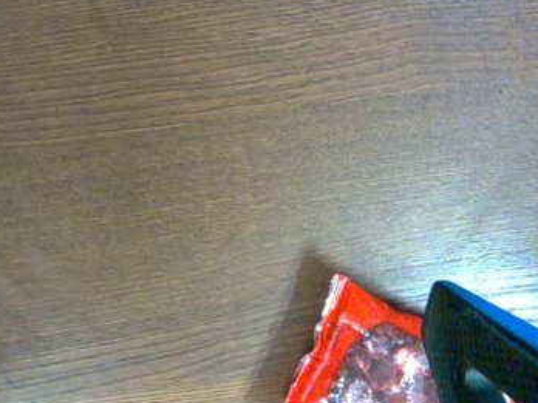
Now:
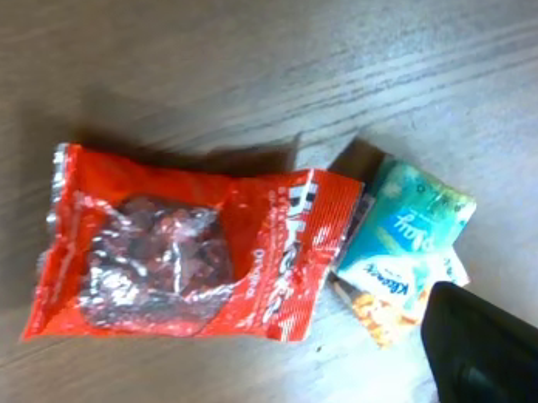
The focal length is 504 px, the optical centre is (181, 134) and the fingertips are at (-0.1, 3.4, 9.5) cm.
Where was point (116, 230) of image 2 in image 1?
[365, 349]
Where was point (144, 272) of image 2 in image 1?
[381, 391]
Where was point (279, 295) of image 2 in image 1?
out of view
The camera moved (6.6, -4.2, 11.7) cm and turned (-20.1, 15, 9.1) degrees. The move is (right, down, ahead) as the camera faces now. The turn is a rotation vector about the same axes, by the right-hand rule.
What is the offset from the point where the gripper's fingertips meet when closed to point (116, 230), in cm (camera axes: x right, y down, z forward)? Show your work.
Same point in image 1: (365, 349)
Lens distortion: small
Corrected for the turn = (365, 349) rotated by (20.1, -15, -9.1) degrees = (232, 136)
Parallax in x = 232 − 116 = 116 px
Pixels from centre = 232 − 181 = 51 px
Depth = (focal length × move right − pixels from centre × move ahead) ÷ parallax = (504 × 6.6 − 51 × 11.7) ÷ 116 = (3326.4 − 596.7) ÷ 116 = 2729.7 ÷ 116 = 23.5 cm
Right of the camera = (x − centre x) × depth ÷ focal length = (116 − 181) × 23.5 ÷ 504 = -3.0 cm
Down from the camera = (y − centre y) × depth ÷ focal length = (230 − 134) × 23.5 ÷ 504 = 4.5 cm
From the fingertips = (right, down, depth) − fingertips = (-3.0, 4.5, 23.5) − (-0.1, 3.4, 9.5) = (-2.9, 1.1, 14.0) cm
Between the fingers? no
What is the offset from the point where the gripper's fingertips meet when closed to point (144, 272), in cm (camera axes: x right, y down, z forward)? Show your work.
Same point in image 1: (381, 391)
Lens distortion: small
Corrected for the turn = (381, 391) rotated by (20.1, -15, -9.1) degrees = (247, 167)
Parallax in y = 167 − 272 = -105 px
Pixels from centre = 167 − 134 = 33 px
Depth = (focal length × move down − pixels from centre × move ahead) ÷ parallax = (504 × (-4.2) − 33 × 11.7) ÷ (-105) = (-2116.8 − 386.1) ÷ (-105) = -2502.9 ÷ (-105) = 23.8 cm
Right of the camera = (x − centre x) × depth ÷ focal length = (144 − 181) × 23.8 ÷ 504 = -1.7 cm
Down from the camera = (y − centre y) × depth ÷ focal length = (272 − 134) × 23.8 ÷ 504 = 6.5 cm
From the fingertips = (right, down, depth) − fingertips = (-1.7, 6.5, 23.8) − (-0.1, 3.4, 9.5) = (-1.6, 3.1, 14.3) cm
Between the fingers? no
